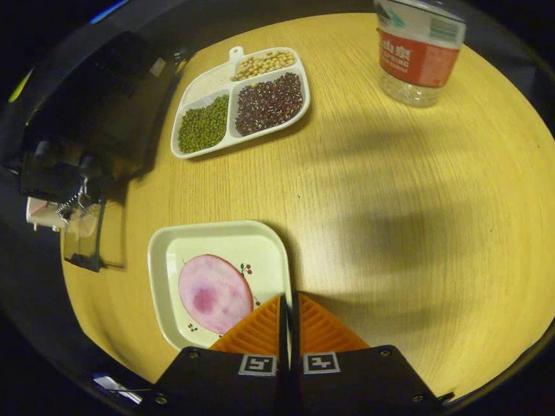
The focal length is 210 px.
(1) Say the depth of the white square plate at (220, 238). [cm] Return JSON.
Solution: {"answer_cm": 16.7}
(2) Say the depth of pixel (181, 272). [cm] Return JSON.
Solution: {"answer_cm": 17.5}
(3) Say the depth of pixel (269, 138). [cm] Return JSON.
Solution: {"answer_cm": 17.1}
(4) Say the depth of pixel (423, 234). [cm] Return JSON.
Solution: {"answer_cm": 11.5}
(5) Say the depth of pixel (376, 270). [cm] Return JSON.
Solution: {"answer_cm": 12.2}
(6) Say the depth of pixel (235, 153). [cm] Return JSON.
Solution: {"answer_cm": 18.1}
